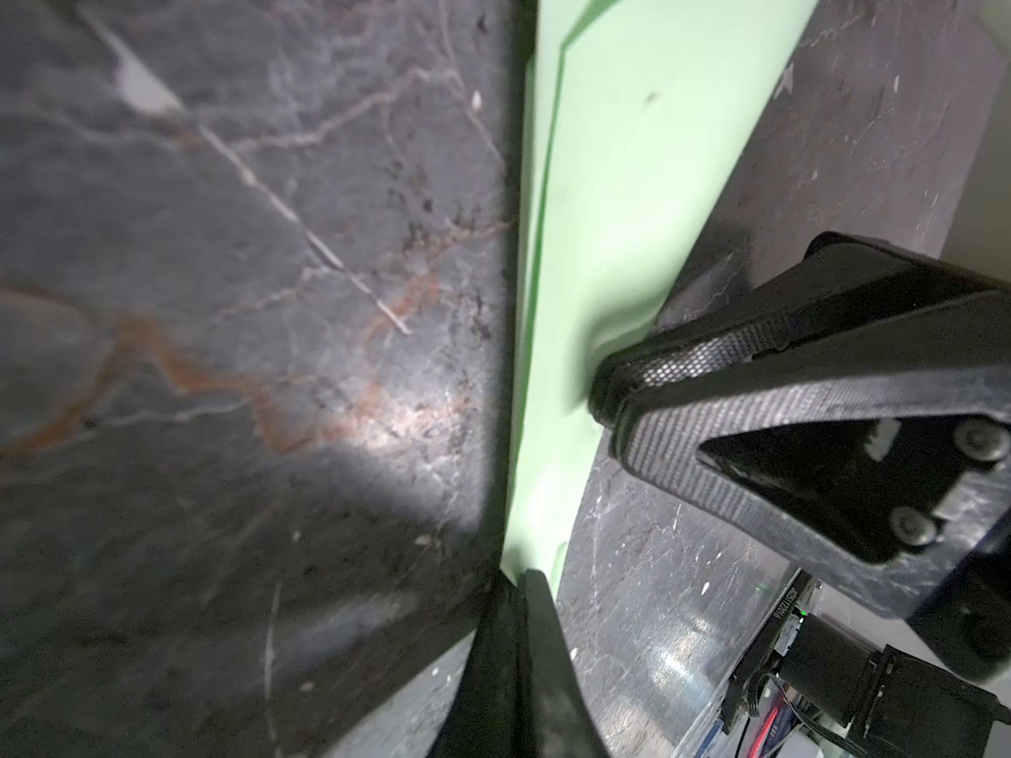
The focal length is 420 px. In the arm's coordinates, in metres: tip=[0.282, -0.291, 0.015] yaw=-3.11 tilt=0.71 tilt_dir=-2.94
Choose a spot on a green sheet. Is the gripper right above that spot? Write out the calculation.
Green sheet: at (653, 77)
Going straight down, the gripper lands at: (502, 589)
Error right in the picture: about 0.027 m
Error up in the picture: about 0.098 m
Picture right, in the arm's axes = (cos(yaw), sin(yaw)) = (cos(-3.11), sin(-3.11)) = (-1.000, -0.032)
Picture up, in the arm's axes = (-sin(yaw), cos(yaw)) = (0.032, -1.000)
Move = error right * picture right + error up * picture up = 0.027 * (-1.000, -0.032) + 0.098 * (0.032, -1.000) = (-0.024, -0.099) m
Goal = tip + move = (0.282, -0.291) + (-0.024, -0.099) = (0.258, -0.390) m
Distance to move = sqrt((-0.024)^2 + (-0.099)^2) = 0.102 m
Lined up (within 0.02 m)? 0.102 >= 0.02, so no
